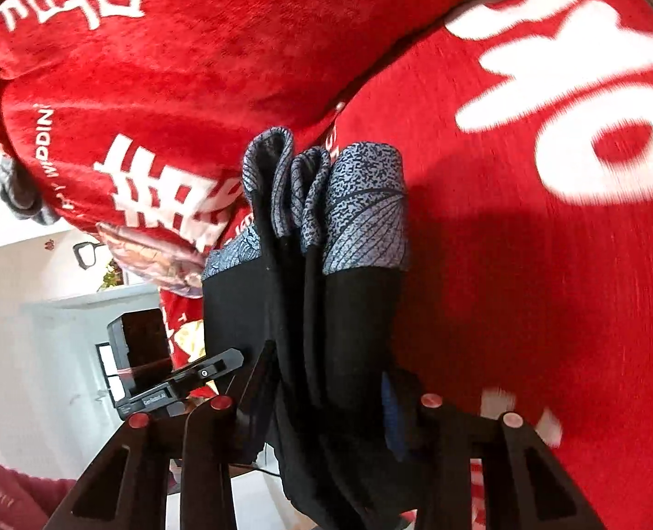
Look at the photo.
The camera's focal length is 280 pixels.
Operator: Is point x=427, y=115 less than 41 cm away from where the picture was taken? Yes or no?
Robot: Yes
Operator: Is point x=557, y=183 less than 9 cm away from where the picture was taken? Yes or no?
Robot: No
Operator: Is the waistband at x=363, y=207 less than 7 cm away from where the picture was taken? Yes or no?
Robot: No
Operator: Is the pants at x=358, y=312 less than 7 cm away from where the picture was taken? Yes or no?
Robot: No
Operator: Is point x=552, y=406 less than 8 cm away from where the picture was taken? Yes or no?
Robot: No
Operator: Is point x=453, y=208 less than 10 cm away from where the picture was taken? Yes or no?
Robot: No
